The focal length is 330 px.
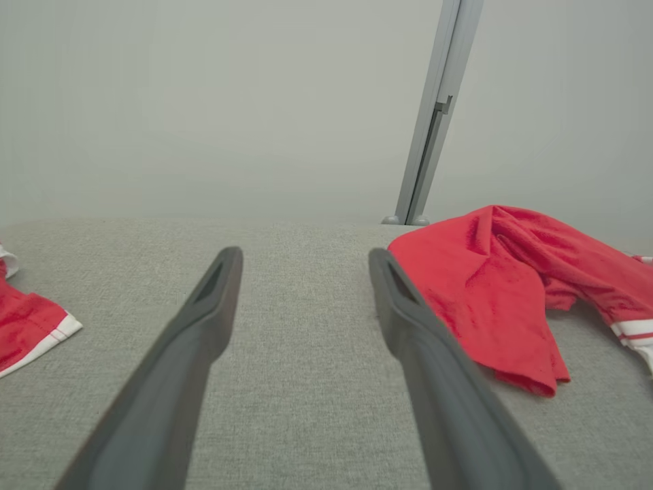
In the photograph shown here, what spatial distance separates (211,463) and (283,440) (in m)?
0.039

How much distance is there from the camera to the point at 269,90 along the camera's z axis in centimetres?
62.0

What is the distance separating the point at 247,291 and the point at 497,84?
2.086 feet

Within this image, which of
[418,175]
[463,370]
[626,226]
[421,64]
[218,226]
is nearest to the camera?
[463,370]

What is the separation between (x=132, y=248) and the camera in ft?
1.140

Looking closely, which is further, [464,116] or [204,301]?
[464,116]

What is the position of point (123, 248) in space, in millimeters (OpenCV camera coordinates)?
(-217, 3, 346)

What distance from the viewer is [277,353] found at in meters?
0.239

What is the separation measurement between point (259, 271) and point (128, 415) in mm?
266

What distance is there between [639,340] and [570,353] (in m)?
0.053

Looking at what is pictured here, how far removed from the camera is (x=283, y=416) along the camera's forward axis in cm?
20.1

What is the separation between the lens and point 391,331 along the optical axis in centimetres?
8.4

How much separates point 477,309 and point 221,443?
0.199 meters

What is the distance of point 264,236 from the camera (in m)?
0.389

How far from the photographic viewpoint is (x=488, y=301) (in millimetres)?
268

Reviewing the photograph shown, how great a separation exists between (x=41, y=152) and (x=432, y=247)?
79.6 cm

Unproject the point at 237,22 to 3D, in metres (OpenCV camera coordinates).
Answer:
(-0.156, -0.389, 0.558)

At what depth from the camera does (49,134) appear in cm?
63.2

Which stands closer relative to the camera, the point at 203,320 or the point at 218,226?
the point at 203,320

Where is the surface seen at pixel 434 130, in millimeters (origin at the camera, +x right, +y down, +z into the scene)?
(223, -237, 689)

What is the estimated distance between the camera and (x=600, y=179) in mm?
755

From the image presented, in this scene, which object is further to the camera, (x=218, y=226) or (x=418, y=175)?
(x=418, y=175)

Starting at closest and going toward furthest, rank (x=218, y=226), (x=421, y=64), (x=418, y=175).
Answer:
(x=218, y=226)
(x=421, y=64)
(x=418, y=175)
